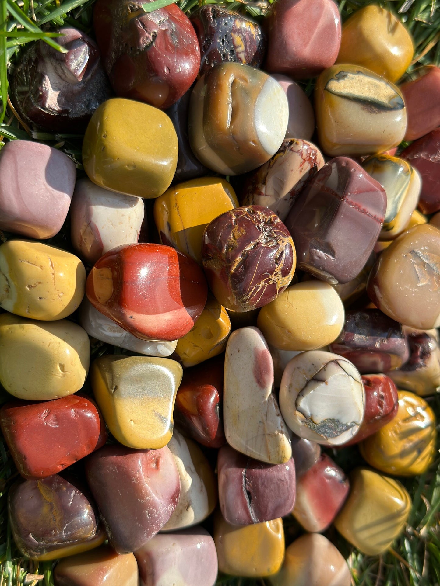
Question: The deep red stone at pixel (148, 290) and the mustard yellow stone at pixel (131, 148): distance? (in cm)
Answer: 3.6cm

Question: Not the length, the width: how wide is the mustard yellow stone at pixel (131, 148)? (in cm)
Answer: 2.5cm

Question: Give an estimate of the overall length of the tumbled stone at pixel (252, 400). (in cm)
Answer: 3.8cm

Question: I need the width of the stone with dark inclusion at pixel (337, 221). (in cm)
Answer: 2.5cm

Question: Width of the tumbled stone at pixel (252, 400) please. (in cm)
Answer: 1.4cm

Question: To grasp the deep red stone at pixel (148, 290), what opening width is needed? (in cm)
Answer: 3.0cm

